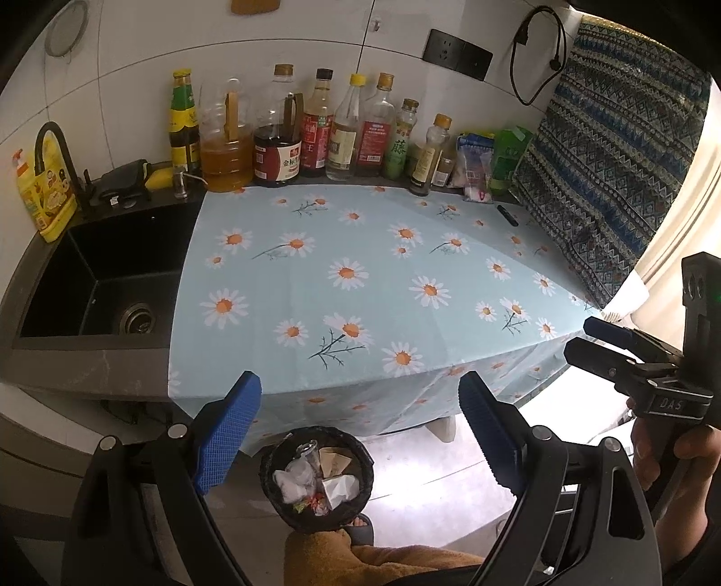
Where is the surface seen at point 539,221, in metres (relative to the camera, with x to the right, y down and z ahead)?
(0.527, -0.236, 0.679)

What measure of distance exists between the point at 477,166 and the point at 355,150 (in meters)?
0.327

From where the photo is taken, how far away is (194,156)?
44.5 centimetres

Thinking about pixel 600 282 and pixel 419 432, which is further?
pixel 419 432

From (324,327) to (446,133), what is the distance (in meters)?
0.470

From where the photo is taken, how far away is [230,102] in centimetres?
34.9

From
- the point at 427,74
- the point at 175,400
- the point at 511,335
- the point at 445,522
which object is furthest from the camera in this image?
the point at 445,522

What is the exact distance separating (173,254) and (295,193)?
1.071ft

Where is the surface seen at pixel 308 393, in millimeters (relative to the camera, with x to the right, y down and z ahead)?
(-64, 111, 317)

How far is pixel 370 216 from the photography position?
1.708ft

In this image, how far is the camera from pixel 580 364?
13.5 centimetres

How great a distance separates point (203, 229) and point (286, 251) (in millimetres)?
165

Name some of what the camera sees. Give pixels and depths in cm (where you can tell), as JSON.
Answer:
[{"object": "black trash bin", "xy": [318, 478], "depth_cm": 55.5}, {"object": "light blue daisy tablecloth", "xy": [361, 280], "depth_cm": 41.5}, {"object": "small black marker", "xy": [507, 214], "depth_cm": 64.5}, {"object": "black sink", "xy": [99, 280]}]

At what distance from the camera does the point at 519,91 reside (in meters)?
0.488

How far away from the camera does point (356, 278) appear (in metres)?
0.415

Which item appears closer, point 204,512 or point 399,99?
point 204,512

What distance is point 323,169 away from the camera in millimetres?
568

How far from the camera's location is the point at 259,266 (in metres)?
0.395
